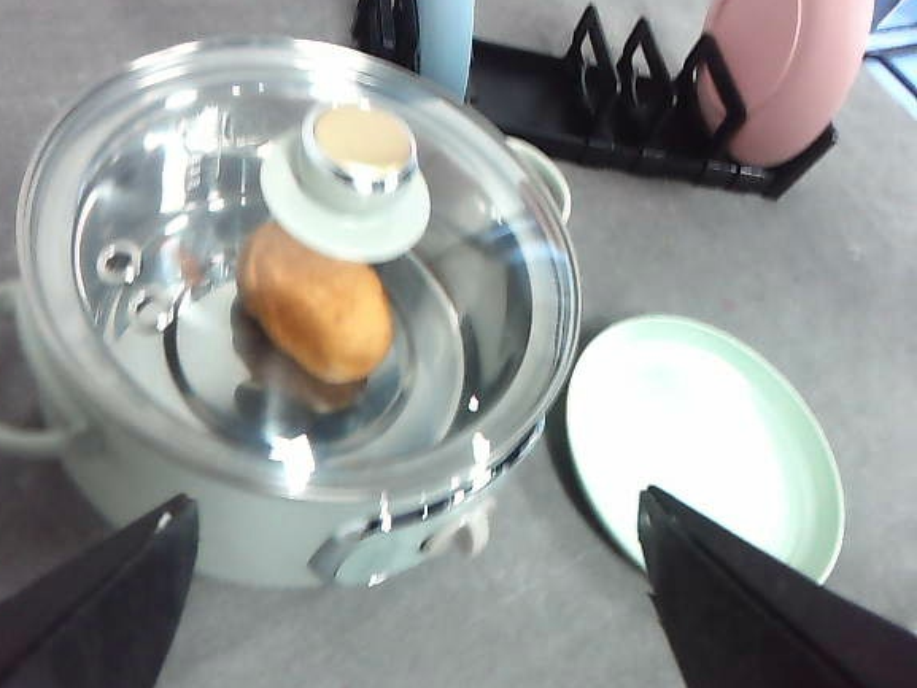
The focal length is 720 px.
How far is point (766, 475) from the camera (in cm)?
51.0
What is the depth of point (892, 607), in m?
0.484
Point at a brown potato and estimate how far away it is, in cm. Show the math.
Location: (321, 305)
Edges: (236, 273), (390, 343)
Size in the image = sqrt((390 - 236)^2 + (343 - 273)^2) = 169 px
Physical size: about 8.4 cm
Distance from the camera = focal length * physical size / size in the image = 720 * 8.4 / 169 = 35.8 cm
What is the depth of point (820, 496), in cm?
50.9
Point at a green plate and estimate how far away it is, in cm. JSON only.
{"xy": [679, 409], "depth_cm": 51.8}
